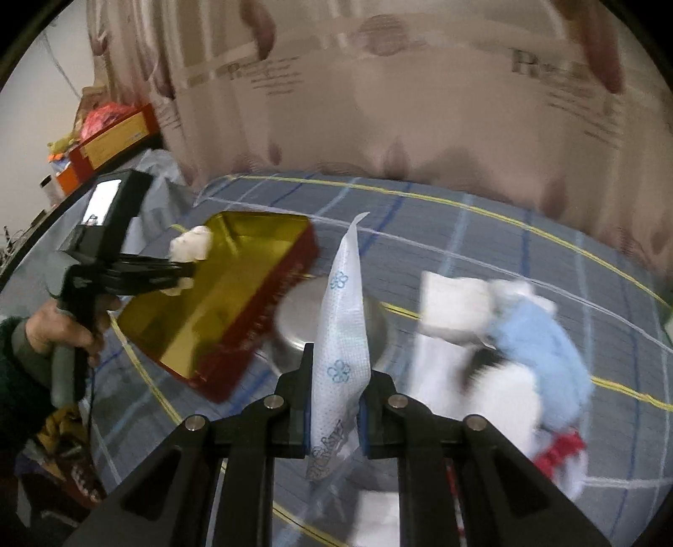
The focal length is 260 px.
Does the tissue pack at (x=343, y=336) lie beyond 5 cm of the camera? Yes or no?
Yes.
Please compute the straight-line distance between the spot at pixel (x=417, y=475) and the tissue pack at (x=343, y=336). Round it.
6 cm.
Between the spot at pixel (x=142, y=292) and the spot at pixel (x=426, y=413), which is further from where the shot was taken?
The spot at pixel (x=142, y=292).
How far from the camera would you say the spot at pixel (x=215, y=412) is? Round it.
20 cm.
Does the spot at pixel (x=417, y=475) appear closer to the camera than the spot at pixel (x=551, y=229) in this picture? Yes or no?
Yes.
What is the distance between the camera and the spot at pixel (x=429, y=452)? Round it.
5 cm.
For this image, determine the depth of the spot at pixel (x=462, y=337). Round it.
20 cm.
